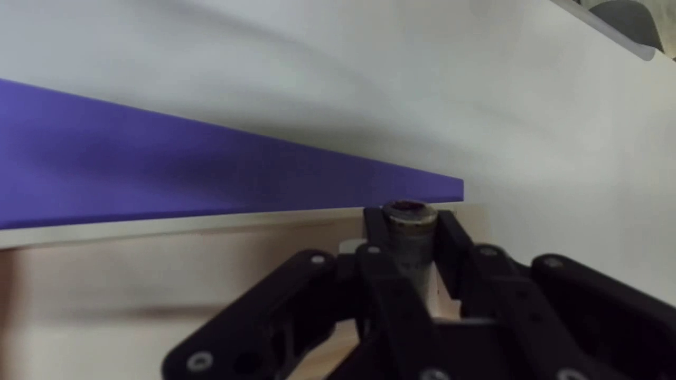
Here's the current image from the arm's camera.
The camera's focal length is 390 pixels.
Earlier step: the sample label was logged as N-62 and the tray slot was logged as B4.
Operator: I'd like the distance from the camera to the vial at pixel (x=414, y=246).
Robot: I'd say 0.147 m.
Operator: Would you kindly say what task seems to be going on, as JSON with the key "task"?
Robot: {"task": "holding a small cylindrical object in a gripper, perhaps to pick it up or place it"}
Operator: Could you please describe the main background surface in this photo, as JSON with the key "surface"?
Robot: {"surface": "a smooth, pale whitish-grey surface"}
Operator: If I'm looking through this camera, how far away is the spot at (x=575, y=266)?
Robot: Approximately 0.117 m.
Operator: Distance, the spot at (x=575, y=266) to the vial at pixel (x=414, y=246)?
Robot: The distance is about 0.052 m.
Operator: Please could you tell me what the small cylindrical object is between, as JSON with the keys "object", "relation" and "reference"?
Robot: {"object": "small cylindrical object", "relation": "between", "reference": "the black gripper's fingers"}
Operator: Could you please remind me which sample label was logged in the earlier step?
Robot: The sample label logged earlier was N-62.
